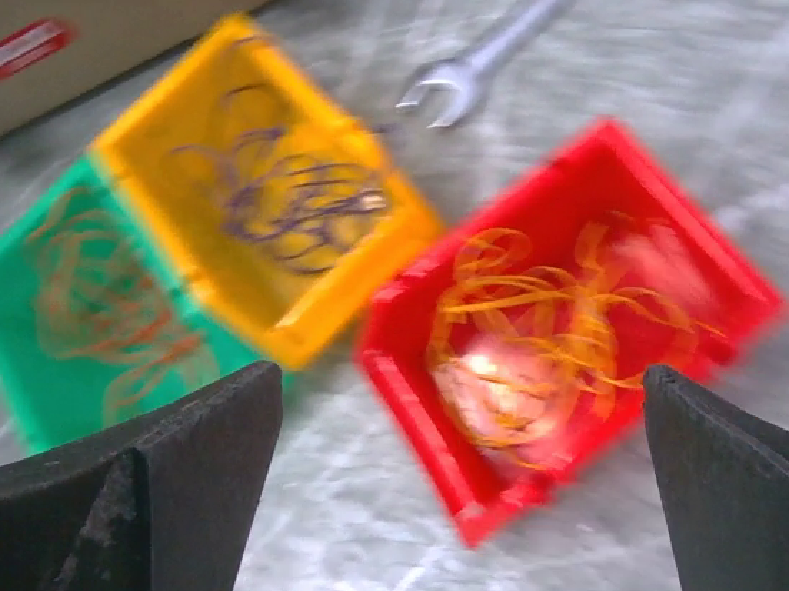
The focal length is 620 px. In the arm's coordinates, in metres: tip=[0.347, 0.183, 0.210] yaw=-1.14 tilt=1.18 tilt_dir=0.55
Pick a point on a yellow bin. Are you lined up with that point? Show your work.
Yellow bin: pixel (229, 142)
Where the gripper would land, going straight down: (572, 438)
Gap right in the image: about -0.210 m
Gap up in the image: about 0.189 m
Image right, in the arm's axes = (cos(yaw), sin(yaw)) = (cos(-1.14), sin(-1.14)) = (0.418, -0.909)
Image up, in the arm's axes = (-sin(yaw), cos(yaw)) = (0.909, 0.418)
Move = gap right * image right + gap up * image up = -0.210 * (0.418, -0.909) + 0.189 * (0.909, 0.418) = (0.084, 0.270) m
New position = tip + move = (0.347, 0.183) + (0.084, 0.270) = (0.431, 0.453) m
Length of the move = sqrt(0.084^2 + 0.270^2) = 0.283 m
Lined up (within 0.02 m)? 0.283 >= 0.02, so no
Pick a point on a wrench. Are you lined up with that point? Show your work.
Wrench: pixel (460, 73)
Where the gripper would land, going straight down: (572, 438)
Gap right in the image: about -0.063 m
Gap up in the image: about 0.232 m
Image right, in the arm's axes = (cos(yaw), sin(yaw)) = (cos(-1.14), sin(-1.14)) = (0.418, -0.909)
Image up, in the arm's axes = (-sin(yaw), cos(yaw)) = (0.909, 0.418)
Move = gap right * image right + gap up * image up = -0.063 * (0.418, -0.909) + 0.232 * (0.909, 0.418) = (0.185, 0.154) m
New position = tip + move = (0.347, 0.183) + (0.185, 0.154) = (0.532, 0.337) m
Length of the move = sqrt(0.185^2 + 0.154^2) = 0.241 m
Lined up (within 0.02 m)? 0.241 >= 0.02, so no
